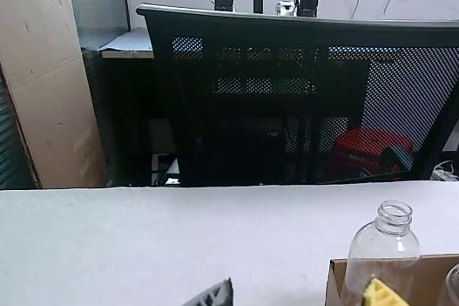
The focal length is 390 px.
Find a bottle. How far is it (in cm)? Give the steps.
Pixel: (383, 254)
Endpoints: (349, 253), (413, 267)
Size in the image = sqrt((413 - 349)^2 + (267 - 253)^2) = 66 px
Physical size: about 3.9 cm
Depth = focal length * physical size / size in the image = 390 * 3.9 / 66 = 23.0 cm
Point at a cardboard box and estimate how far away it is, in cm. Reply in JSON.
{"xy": [33, 31], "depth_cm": 113.3}
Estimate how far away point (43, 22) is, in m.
1.177
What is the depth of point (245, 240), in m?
0.411
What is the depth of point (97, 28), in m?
1.625
